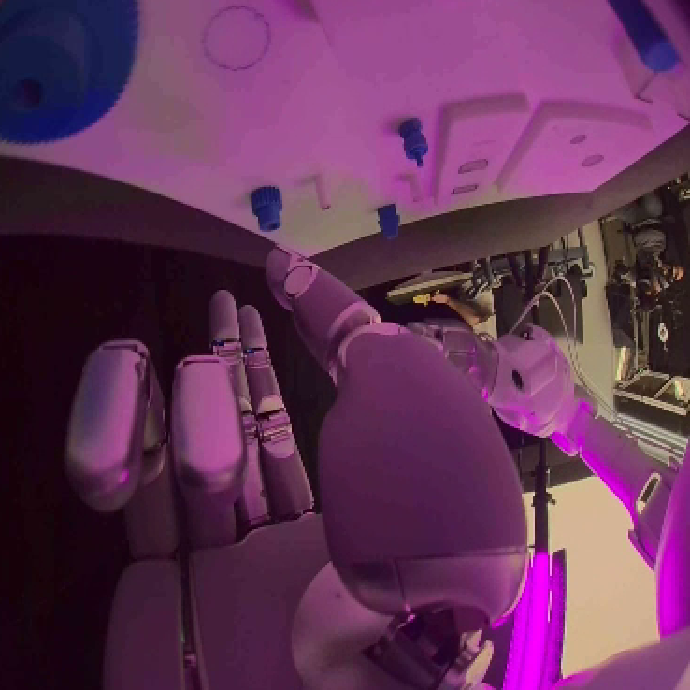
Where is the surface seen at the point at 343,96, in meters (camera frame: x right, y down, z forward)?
(0.002, -0.094, 0.099)

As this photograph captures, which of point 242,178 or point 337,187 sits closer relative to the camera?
point 242,178

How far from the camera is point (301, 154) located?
133 millimetres

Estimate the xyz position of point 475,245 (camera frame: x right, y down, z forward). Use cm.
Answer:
(25.6, -15.7, 45.0)

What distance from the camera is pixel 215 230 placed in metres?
0.200

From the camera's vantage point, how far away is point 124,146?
0.074m

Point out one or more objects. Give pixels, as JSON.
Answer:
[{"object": "blue gear", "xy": [45, 40]}]

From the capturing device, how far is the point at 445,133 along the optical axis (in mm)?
128

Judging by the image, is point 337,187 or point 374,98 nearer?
point 374,98

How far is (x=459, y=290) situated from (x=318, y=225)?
5.591 ft

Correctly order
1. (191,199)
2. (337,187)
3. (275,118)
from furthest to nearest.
(337,187)
(191,199)
(275,118)

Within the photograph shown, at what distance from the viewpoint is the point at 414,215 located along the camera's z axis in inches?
10.60

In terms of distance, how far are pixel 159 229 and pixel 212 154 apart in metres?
0.088

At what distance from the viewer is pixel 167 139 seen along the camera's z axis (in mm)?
85

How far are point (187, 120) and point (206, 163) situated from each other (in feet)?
0.105

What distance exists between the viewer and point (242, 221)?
0.189 metres

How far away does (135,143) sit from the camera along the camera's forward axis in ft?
0.250

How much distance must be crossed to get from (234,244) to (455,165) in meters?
0.210
